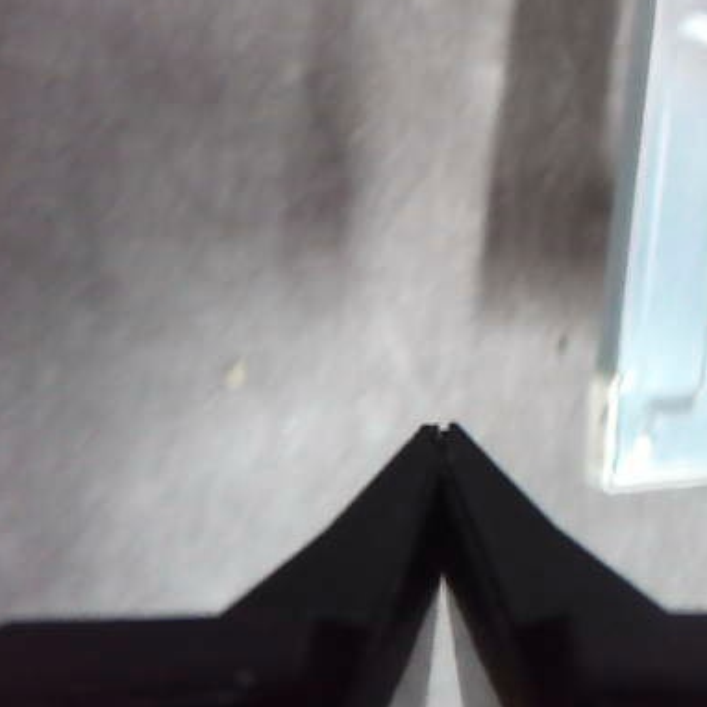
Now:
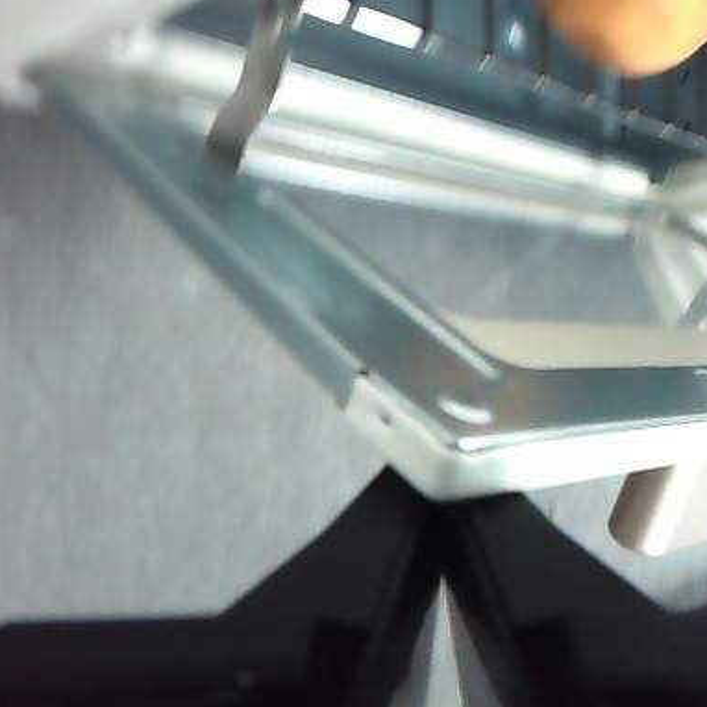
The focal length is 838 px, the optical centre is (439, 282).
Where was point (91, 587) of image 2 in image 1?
[583, 285]
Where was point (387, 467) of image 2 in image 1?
on the gripper
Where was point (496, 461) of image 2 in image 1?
moved
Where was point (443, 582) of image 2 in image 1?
on the gripper
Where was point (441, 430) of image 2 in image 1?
moved
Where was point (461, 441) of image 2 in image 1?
moved
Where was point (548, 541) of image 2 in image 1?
on the gripper
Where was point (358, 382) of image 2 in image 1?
moved
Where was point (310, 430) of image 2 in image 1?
out of view
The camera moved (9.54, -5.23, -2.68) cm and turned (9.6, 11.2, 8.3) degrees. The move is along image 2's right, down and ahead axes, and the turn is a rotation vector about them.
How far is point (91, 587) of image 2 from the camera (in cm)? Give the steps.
Match in image 1: (583, 285)
Lens distortion: small
With the camera's turn undone = (583, 285) rotated by (-9.6, -11.2, -8.3) degrees = (428, 417)
Disparity in x = 428 - 91 = 337 px
Pixels from centre = 428 - 439 = -11 px
Depth = (focal length * move right - pixels from centre * move ahead) / disparity = (838 * 9.54 - (-11) * (-2.68)) / 337 = (7994.52 - 29.48) / 337 = 7965.04 / 337 = 23.6 cm
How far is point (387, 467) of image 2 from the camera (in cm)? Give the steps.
Match in image 1: it moves with the camera, so can't triangulate
Depth by eye ≈ 11.4 cm
